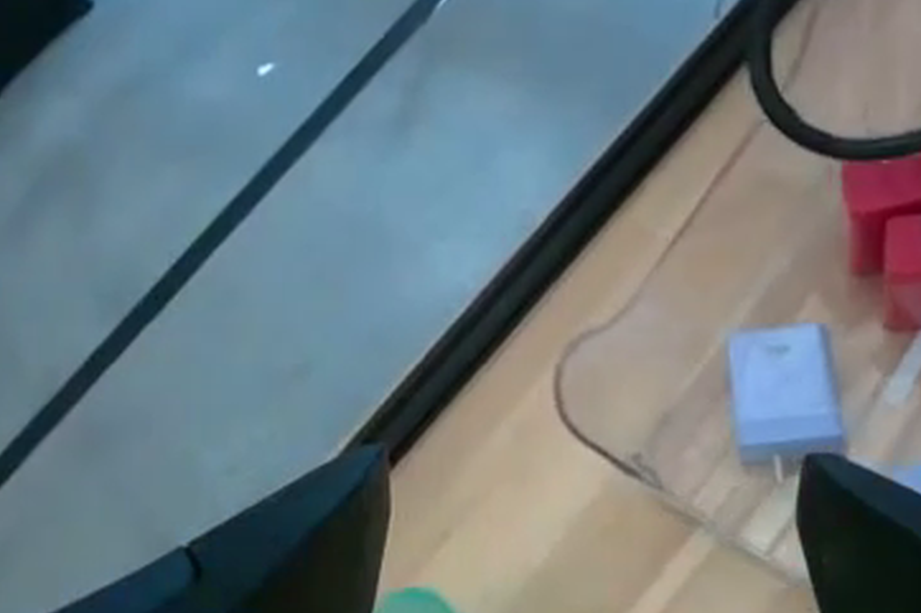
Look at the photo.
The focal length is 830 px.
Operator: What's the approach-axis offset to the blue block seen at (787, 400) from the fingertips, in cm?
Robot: roughly 23.3 cm
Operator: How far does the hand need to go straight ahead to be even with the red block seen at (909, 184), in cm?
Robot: roughly 25.9 cm
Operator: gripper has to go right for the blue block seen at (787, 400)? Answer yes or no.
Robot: yes
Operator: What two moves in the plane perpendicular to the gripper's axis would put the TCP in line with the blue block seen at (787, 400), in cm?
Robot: right 10.9 cm and down 9.2 cm
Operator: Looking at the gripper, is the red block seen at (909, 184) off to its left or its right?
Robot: right
